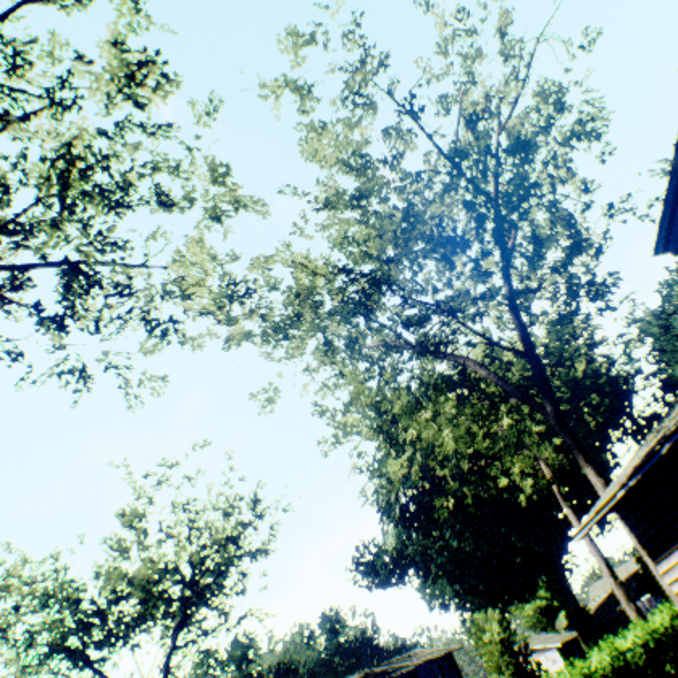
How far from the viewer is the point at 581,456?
1733cm

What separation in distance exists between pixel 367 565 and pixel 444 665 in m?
11.2

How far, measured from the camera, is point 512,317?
64.6 feet

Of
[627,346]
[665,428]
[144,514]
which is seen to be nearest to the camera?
[665,428]

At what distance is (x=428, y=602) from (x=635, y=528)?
45.0 m

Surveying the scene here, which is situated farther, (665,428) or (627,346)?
(627,346)

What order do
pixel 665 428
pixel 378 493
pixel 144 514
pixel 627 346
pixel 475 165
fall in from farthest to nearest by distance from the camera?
1. pixel 378 493
2. pixel 144 514
3. pixel 627 346
4. pixel 475 165
5. pixel 665 428

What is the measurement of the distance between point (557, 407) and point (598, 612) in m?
59.3

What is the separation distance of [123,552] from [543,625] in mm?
47050

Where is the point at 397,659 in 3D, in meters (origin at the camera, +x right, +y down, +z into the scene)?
(6.05, 30.35, 51.23)

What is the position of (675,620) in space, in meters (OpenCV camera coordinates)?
(14.89, 12.34, 21.96)

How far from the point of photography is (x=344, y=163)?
19.5m

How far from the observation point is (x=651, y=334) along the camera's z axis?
51145 mm

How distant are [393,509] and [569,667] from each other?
1195 inches

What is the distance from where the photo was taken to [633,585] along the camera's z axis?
60.2 metres

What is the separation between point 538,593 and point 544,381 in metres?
54.7

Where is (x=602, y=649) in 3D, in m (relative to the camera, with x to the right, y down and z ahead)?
(9.64, 11.18, 18.46)

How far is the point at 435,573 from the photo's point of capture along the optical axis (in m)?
45.4

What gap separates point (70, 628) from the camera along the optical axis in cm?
4209

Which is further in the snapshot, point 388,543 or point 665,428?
point 388,543

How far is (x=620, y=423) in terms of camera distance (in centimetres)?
5106

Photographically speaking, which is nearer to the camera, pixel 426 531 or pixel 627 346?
pixel 627 346

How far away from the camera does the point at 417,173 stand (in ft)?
59.7
